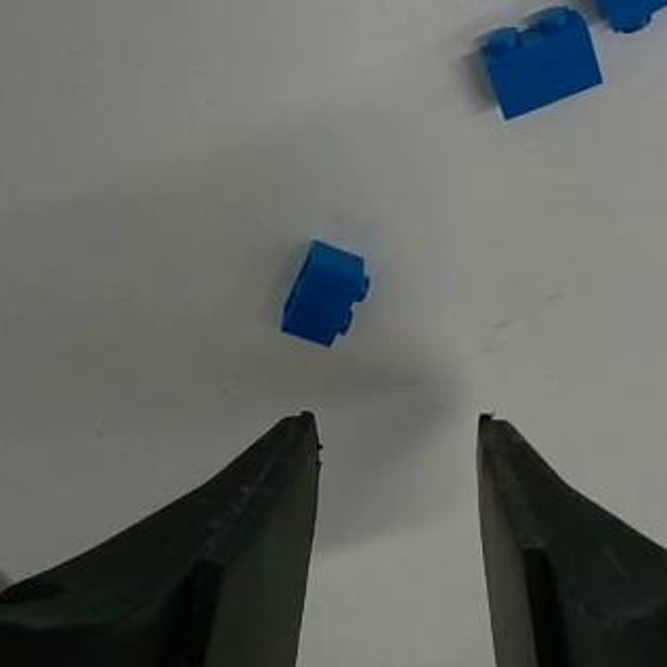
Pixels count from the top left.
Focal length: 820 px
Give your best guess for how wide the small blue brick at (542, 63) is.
0.6 inches
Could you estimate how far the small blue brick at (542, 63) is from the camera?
4.8 inches
